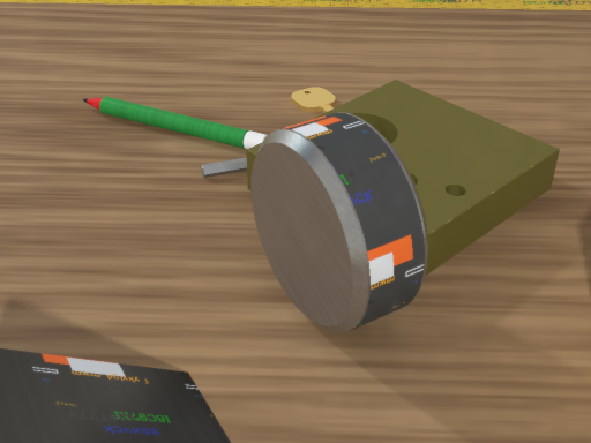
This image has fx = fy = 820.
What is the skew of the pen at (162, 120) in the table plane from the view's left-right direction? ~25 degrees
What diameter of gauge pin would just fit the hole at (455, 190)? ~1 cm
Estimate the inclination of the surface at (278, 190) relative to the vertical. ~0 degrees
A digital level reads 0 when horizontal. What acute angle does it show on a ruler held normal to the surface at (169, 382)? ~55 degrees
